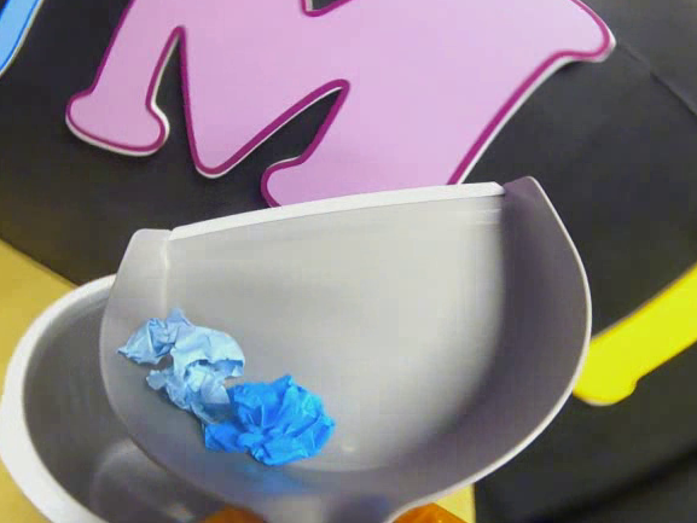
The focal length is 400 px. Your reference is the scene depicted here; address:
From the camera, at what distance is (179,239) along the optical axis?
185 millimetres

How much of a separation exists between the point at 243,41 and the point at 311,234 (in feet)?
0.573

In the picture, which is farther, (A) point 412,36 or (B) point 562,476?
(B) point 562,476

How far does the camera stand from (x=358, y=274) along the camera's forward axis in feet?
0.551

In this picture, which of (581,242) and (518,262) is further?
(581,242)

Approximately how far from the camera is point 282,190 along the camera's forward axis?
0.282 meters

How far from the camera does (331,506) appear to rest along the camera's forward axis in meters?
0.102

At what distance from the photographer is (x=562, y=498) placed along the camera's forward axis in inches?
16.86

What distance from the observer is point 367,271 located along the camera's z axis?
168mm

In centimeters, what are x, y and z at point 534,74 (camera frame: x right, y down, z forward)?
(11.6, -13.8, 19.6)

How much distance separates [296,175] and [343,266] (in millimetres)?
132

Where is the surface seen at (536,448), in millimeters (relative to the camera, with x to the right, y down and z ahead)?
(241, 251, 385)

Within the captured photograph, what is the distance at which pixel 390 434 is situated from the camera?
13.6 cm

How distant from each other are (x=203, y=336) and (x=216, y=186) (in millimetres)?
177

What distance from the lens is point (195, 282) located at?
17.5 cm

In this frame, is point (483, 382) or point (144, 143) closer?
point (483, 382)

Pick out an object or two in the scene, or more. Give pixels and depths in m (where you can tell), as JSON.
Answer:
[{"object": "trash", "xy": [231, 387], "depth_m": 0.149}, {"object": "grey dustpan", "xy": [418, 320], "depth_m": 0.159}, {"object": "bin", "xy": [68, 454]}]

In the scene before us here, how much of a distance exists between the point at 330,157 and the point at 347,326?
15.2 cm
